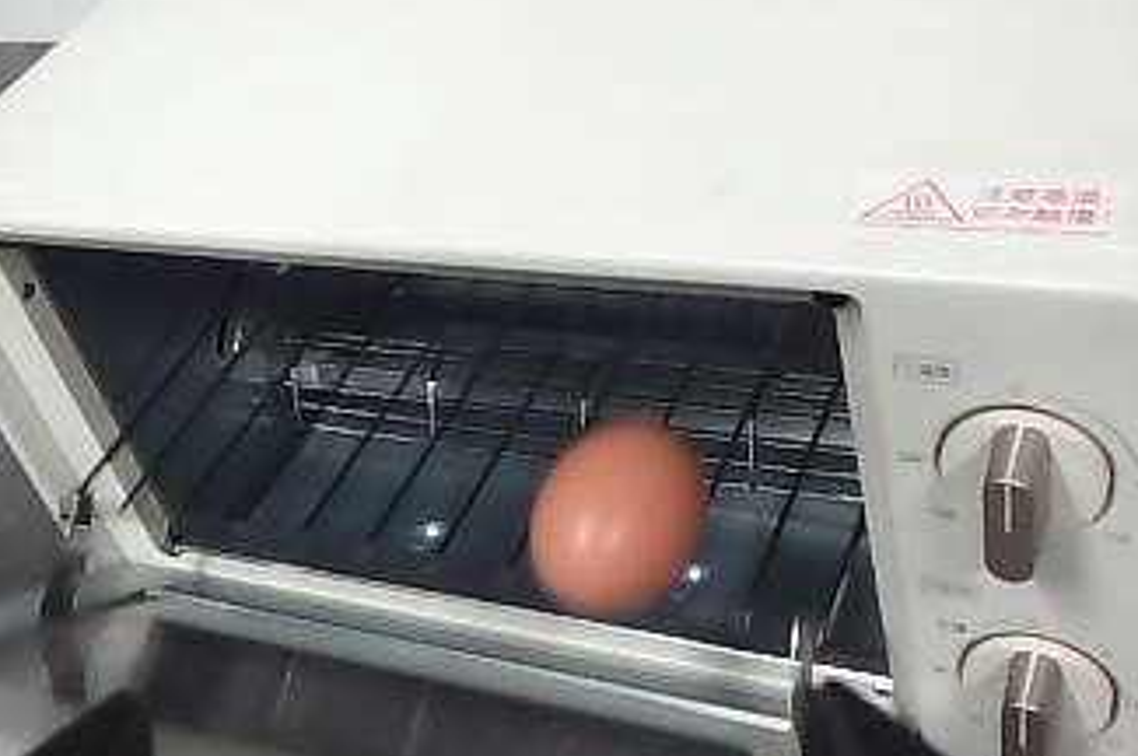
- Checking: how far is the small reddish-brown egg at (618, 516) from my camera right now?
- 44.0 cm
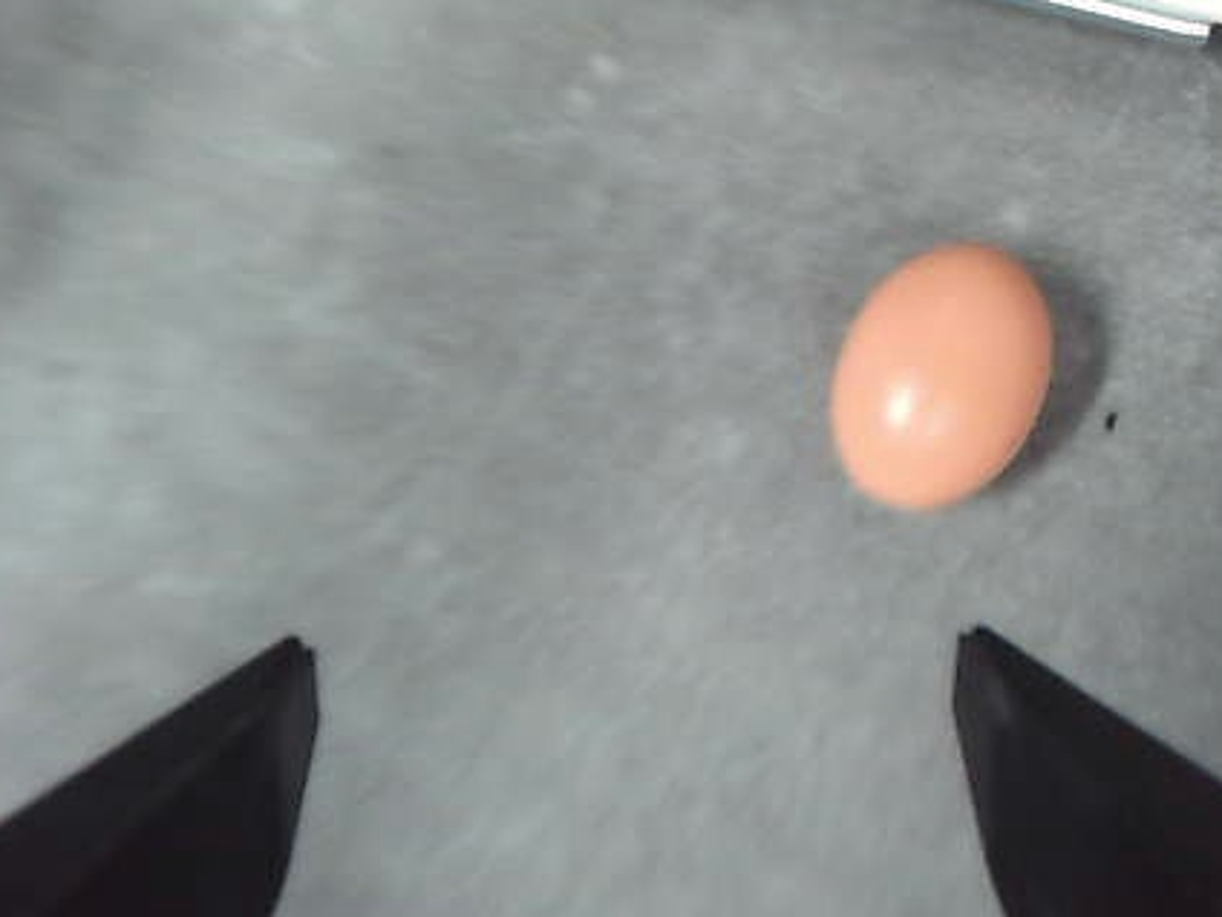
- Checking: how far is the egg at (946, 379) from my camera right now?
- 26.4 cm
